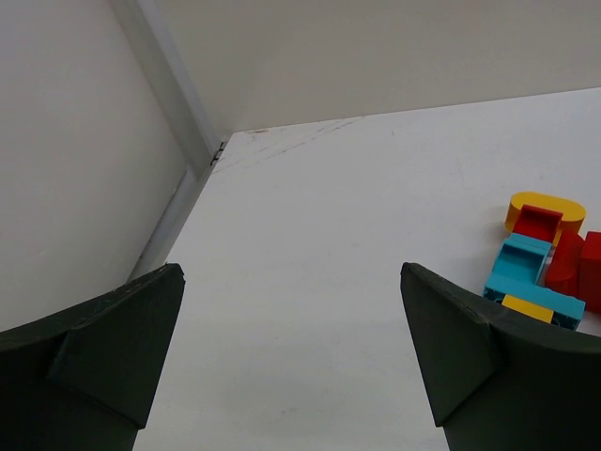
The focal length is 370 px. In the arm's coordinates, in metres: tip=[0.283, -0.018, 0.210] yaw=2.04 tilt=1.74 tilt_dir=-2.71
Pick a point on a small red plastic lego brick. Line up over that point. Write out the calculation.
Small red plastic lego brick: pixel (537, 223)
Going straight down, the gripper lands at: (352, 444)
Error right in the image ≈ 0.188 m
Error up in the image ≈ 0.145 m
Image right, in the arm's axes = (cos(yaw), sin(yaw)) = (cos(2.04), sin(2.04)) = (-0.452, 0.892)
Image up, in the arm's axes = (-sin(yaw), cos(yaw)) = (-0.892, -0.452)
Move = error right * image right + error up * image up = 0.188 * (-0.452, 0.892) + 0.145 * (-0.892, -0.452) = (-0.214, 0.102) m
New position = tip + move = (0.283, -0.018) + (-0.214, 0.102) = (0.069, 0.084) m
Distance to move = sqrt((-0.214)^2 + 0.102^2) = 0.237 m
Already lined up (within 0.02 m)? 0.237 >= 0.02, so no
